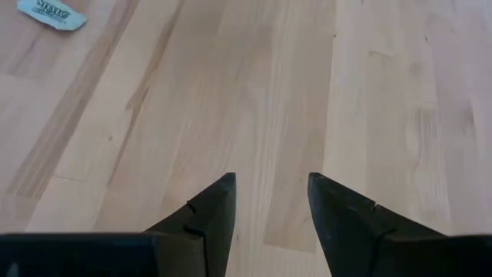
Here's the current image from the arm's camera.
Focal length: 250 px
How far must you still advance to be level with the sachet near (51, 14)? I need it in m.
0.184 m.
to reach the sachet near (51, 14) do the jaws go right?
No.
